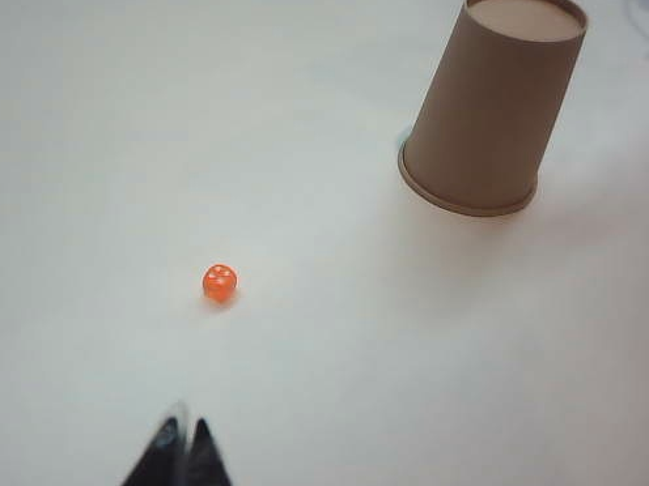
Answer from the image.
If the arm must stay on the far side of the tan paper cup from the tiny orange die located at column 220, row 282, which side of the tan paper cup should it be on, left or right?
right
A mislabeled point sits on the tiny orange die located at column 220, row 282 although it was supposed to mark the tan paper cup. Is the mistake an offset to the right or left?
left
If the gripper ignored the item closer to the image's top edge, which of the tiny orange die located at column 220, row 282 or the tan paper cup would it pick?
the tiny orange die
